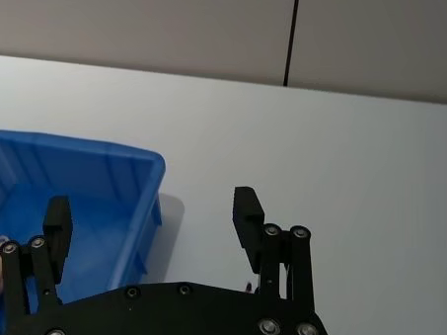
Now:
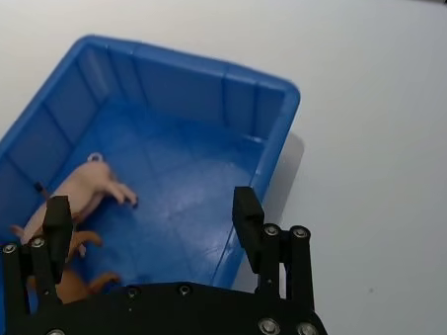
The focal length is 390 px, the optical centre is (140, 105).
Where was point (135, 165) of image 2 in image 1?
hidden
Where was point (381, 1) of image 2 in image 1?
[237, 88]
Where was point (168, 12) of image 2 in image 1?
[71, 108]
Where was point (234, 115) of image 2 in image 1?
[121, 187]
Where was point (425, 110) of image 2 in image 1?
[272, 168]
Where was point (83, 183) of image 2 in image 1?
out of view
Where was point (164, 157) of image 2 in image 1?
hidden
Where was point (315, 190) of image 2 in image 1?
[193, 243]
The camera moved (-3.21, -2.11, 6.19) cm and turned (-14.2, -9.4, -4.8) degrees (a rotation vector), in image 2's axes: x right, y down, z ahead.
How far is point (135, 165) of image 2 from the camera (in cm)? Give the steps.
Same point in image 1: hidden, so can't triangulate
Depth ≈ 31.9 cm
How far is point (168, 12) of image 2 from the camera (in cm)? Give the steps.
Same point in image 1: (71, 108)
Lens distortion: small
Corrected for the turn = (71, 108) rotated by (14.2, 9.4, 4.8) degrees = (139, 7)
Parallax in x = 139 − 168 = -29 px
Pixels from centre = 139 − 140 = -1 px
Depth = (focal length × move right − pixels from centre × move ahead) ÷ parallax = (390 × (-3.21) − (-1) × 6.19) ÷ (-29) = (-1251.9 − (-6.19)) ÷ (-29) = -1245.71 ÷ (-29) = 43.0 cm
